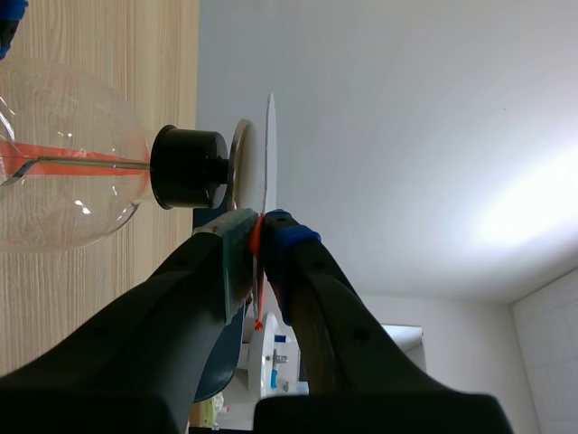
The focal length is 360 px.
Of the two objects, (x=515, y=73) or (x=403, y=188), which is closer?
(x=515, y=73)

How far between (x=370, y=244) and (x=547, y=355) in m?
1.329

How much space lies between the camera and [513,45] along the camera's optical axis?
95.5cm

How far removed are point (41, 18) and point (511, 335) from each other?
9.608 feet

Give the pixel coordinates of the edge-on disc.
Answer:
(269, 136)

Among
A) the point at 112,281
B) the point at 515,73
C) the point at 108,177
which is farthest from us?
the point at 515,73

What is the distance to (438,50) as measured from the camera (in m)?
0.981

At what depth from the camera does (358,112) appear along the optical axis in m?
1.187

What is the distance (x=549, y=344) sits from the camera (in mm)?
2110

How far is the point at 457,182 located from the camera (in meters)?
1.449

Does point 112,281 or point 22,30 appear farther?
point 112,281

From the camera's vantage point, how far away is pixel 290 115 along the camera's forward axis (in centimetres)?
121.6

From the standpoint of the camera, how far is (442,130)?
122.2cm

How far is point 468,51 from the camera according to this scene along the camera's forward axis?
38.41 inches

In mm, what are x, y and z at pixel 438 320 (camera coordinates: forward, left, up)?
(2521, -1031, -759)

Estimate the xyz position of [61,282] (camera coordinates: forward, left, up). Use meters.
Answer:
(0.264, 0.177, -0.051)

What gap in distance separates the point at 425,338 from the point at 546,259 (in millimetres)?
956

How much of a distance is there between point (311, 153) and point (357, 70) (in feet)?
1.297
